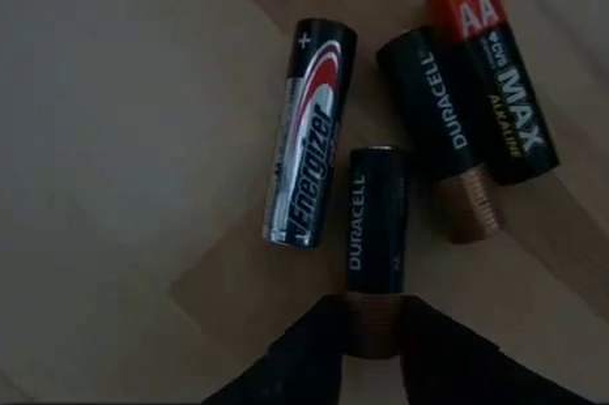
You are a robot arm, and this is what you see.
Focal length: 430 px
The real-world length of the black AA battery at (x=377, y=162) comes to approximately 3.3 centimetres.
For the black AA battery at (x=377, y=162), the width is 1.3 centimetres.
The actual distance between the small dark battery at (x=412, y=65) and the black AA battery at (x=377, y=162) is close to 2.2 centimetres.
